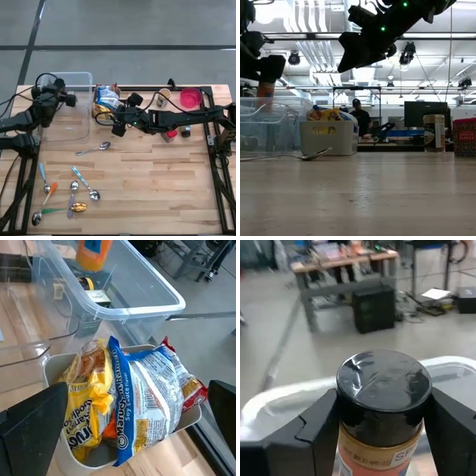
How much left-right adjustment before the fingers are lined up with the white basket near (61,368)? left: 0.086 meters
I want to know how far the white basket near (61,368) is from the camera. 0.264 meters
